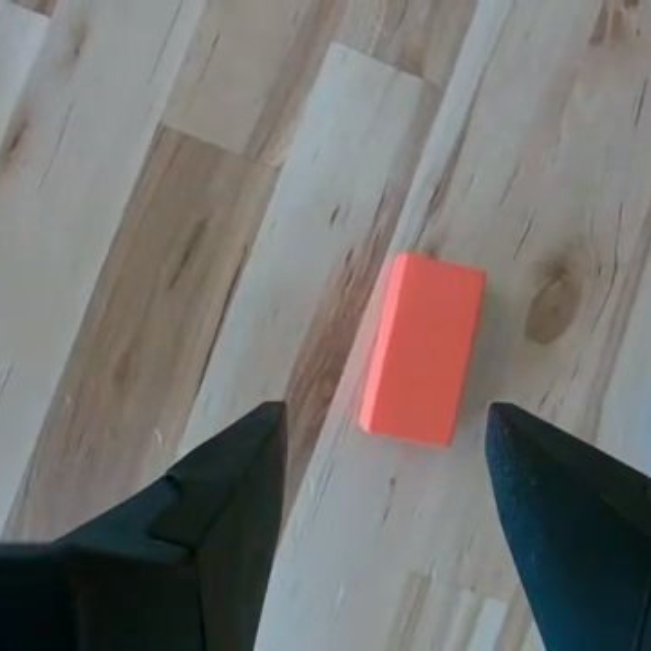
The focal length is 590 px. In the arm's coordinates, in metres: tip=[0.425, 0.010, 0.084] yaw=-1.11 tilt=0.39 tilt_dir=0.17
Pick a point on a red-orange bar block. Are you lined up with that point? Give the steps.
Red-orange bar block: pixel (422, 348)
Spot straight below the gripper: (342, 394)
Gap right in the image ≈ 0.025 m
Gap up in the image ≈ 0.016 m
Image right, in the arm's axes = (cos(yaw), sin(yaw)) = (cos(-1.11), sin(-1.11)) = (0.445, -0.896)
Image up, in the arm's axes = (-sin(yaw), cos(yaw)) = (0.896, 0.445)
Move = gap right × image right + gap up × image up = 0.025 × (0.445, -0.896) + 0.016 × (0.896, 0.445) = (0.025, -0.015) m
Target = tip + move = (0.425, 0.010) + (0.025, -0.015) = (0.450, -0.005) m
Distance to move = √(0.025² + (-0.015)²) = 0.029 m
Lined up (within 0.02 m)? 0.029 ≥ 0.02, so no
